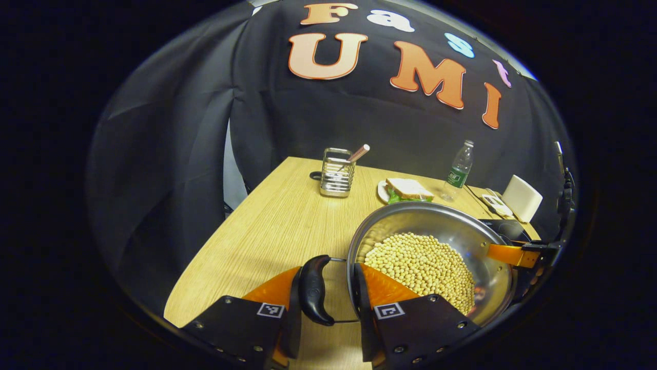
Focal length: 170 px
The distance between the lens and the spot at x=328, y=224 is 29.5 cm.
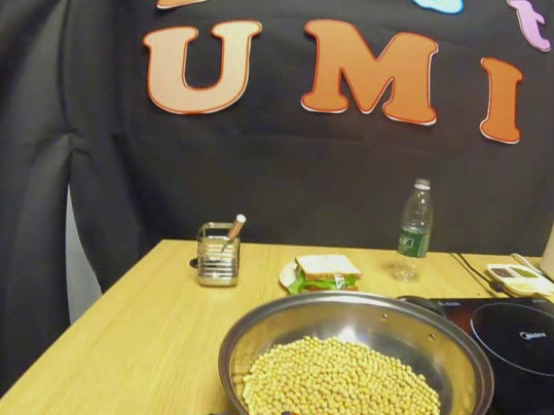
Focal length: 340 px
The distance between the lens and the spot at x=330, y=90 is 76.3 cm.
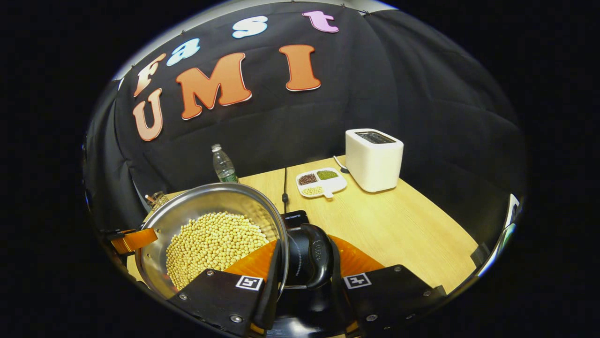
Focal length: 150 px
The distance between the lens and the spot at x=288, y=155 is 67.2 cm.
